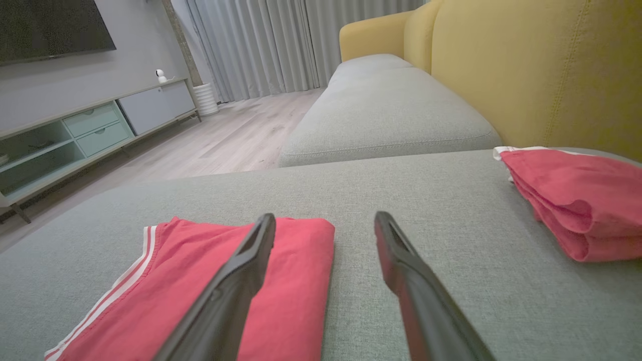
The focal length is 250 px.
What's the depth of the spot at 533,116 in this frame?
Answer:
Roughly 49.2 cm.
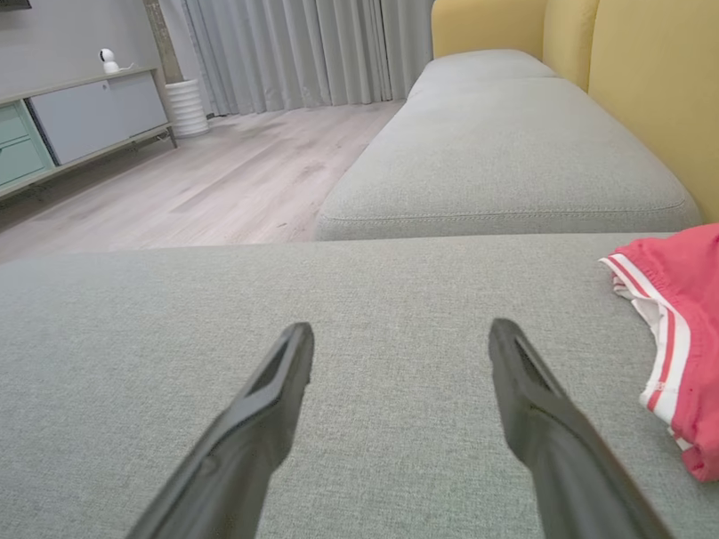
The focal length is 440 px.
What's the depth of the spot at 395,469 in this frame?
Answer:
Roughly 20.9 cm.
